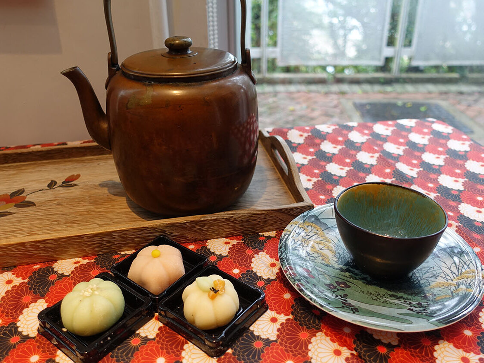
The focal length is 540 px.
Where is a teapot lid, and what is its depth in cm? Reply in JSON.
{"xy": [179, 63], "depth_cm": 50.0}
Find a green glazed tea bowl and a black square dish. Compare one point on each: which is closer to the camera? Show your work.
Green glazed tea bowl: pixel (388, 227), depth ~ 50.1 cm
Black square dish: pixel (221, 333), depth ~ 41.3 cm
Depths: 41.3 < 50.1
Closer to the camera: black square dish
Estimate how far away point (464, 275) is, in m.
0.459
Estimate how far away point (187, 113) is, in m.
0.482
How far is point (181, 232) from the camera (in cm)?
52.5
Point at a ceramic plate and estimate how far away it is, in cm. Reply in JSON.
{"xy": [371, 296], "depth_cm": 44.3}
